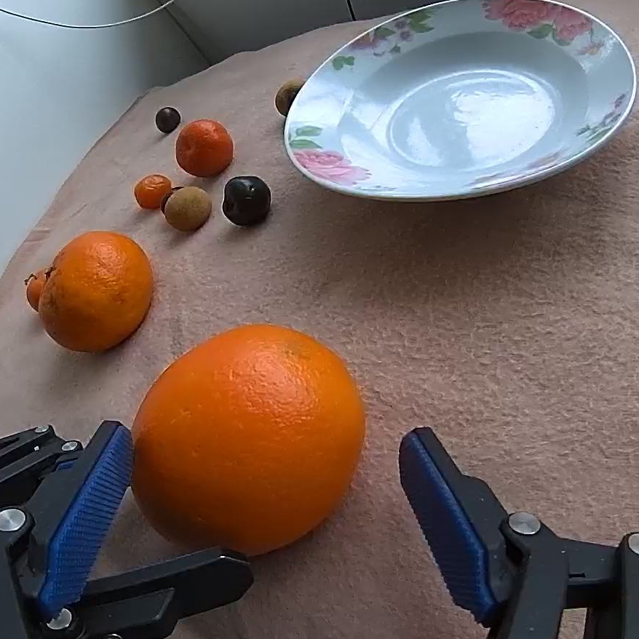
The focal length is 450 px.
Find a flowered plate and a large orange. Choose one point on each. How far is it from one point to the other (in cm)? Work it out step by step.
Flowered plate: at (471, 96), depth ≈ 19.6 cm
Large orange: at (249, 434), depth ≈ 10.5 cm
Offset in the image plane ≈ 18.2 cm
Depth offset = 19.6 − 10.5 = 9.1 cm
Straight-line distance = √(offset in the image plane² + depth offset²) = √(18.2² + 9.1²) = 20.3 cm
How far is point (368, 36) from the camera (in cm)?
23.3
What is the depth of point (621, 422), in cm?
9.4
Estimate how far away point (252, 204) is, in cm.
22.9
